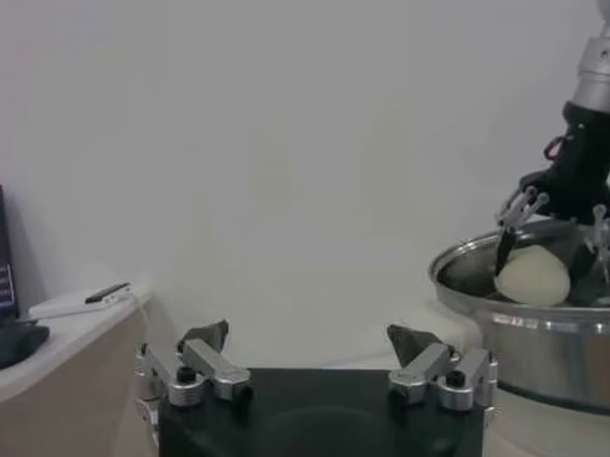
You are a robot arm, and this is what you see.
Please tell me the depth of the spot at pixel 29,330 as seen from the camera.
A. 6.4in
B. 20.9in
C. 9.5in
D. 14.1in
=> B. 20.9in
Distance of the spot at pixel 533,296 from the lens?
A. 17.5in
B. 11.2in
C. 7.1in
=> A. 17.5in
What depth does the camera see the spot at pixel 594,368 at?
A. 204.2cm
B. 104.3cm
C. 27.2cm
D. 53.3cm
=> C. 27.2cm
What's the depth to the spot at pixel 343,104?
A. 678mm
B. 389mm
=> A. 678mm
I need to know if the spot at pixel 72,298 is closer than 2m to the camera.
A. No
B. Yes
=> B. Yes
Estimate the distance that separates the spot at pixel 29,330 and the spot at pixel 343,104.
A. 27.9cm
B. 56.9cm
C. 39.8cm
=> B. 56.9cm
